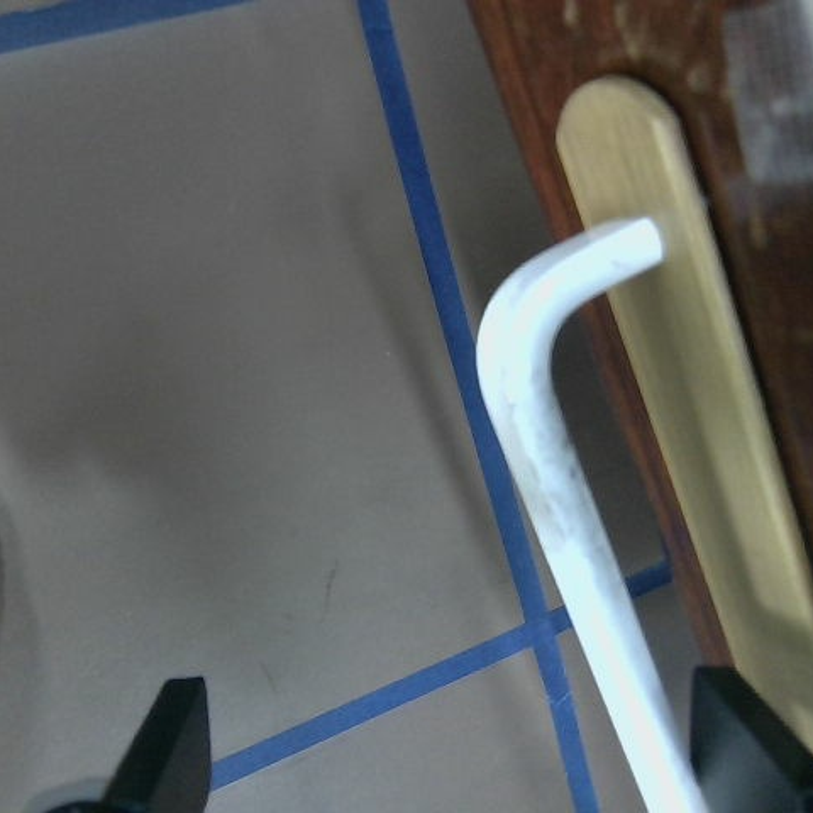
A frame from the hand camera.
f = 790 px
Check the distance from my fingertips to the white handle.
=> 8.5 cm
